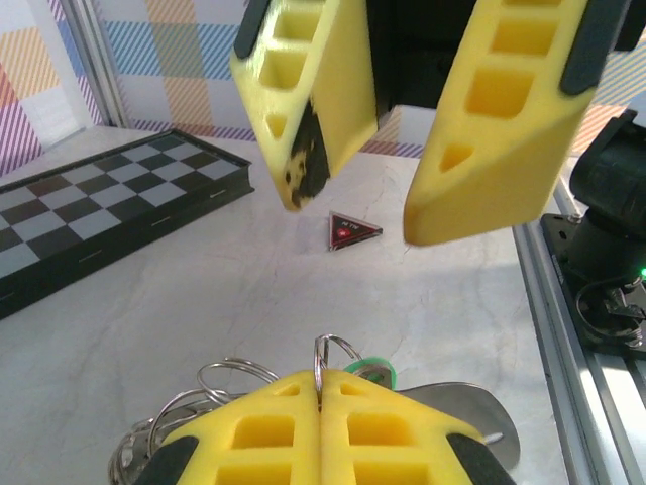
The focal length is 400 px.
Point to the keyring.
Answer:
(224,376)

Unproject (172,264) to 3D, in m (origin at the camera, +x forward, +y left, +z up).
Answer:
(0.417, 0.153, -0.021)

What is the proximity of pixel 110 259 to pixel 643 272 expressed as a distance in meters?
0.520

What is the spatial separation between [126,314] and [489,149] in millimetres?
365

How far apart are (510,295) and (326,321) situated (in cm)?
18.0

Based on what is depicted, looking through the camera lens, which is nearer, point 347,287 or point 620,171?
point 620,171

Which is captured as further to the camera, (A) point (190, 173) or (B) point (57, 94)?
(B) point (57, 94)

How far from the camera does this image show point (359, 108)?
0.117 m

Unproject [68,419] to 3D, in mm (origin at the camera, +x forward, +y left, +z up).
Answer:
(283, 180, -127)

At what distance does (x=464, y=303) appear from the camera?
14.61 inches

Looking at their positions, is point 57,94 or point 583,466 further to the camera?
point 57,94

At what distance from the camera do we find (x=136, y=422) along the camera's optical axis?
279mm

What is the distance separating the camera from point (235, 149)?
644mm

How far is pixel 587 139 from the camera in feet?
2.007

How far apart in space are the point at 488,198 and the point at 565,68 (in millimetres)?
26

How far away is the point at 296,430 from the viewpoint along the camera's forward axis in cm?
6.6

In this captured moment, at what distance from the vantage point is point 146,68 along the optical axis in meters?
0.727

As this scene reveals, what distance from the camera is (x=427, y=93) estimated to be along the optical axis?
141 millimetres
